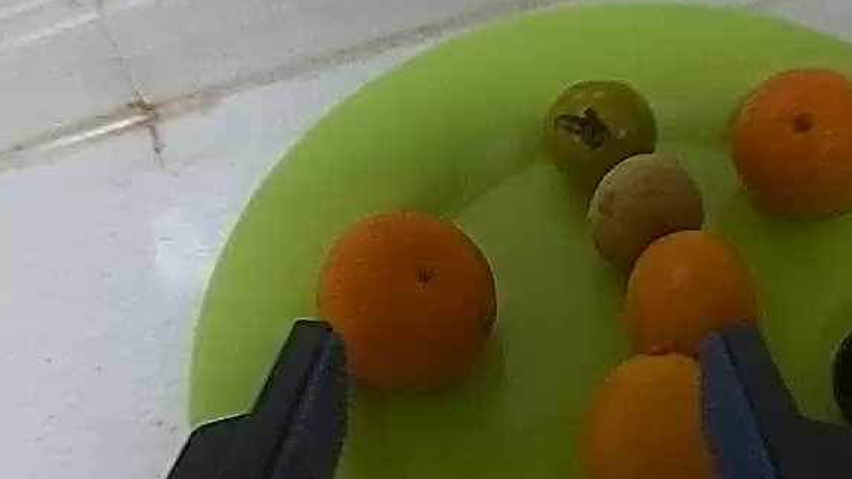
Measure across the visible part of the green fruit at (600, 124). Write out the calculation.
Real size ≈ 2.9 cm
Endpoints: (548, 157), (643, 98)
Apparent size = sqrt((643 - 548)^2 + (157 - 98)^2) = 112 px
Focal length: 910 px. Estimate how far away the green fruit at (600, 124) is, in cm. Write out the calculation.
Distance from the camera = focal length * real size / apparent size = 910 * 2.9 / 112 = 23.6 cm
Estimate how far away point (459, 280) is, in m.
0.195
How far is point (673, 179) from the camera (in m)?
0.216
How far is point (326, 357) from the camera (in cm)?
11.2
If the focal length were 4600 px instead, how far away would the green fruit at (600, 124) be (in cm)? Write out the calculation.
Distance from the camera = focal length * real size / apparent size = 4600 * 2.9 / 112 = 119.1 cm
